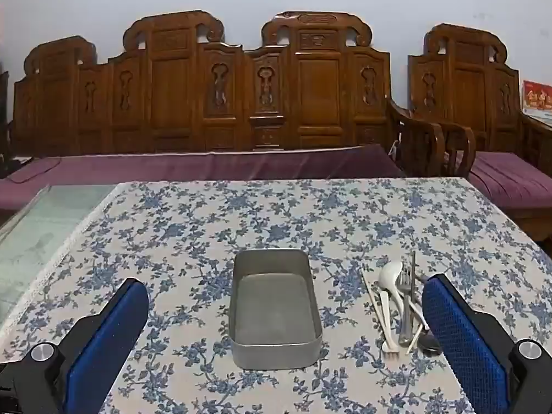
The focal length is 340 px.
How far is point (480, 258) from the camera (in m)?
0.605
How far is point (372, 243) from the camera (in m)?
0.675
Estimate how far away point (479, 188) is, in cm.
110.8
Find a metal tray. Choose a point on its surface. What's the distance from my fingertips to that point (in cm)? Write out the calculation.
Where the fingertips would meet: at (284, 272), depth ≈ 13.1 cm
Metal tray: at (274, 327), depth ≈ 47.0 cm
Ahead = object depth - fingertip depth = 47.0 - 13.1 = 33.9 cm
Right of the fingertips ≈ -1.5 cm
Down from the fingertips ≈ 17.8 cm
Distance = sqrt(ahead^2 + right^2 + down^2) = sqrt(33.9^2 + (-1.5)^2 + 17.8^2) = 38.3 cm
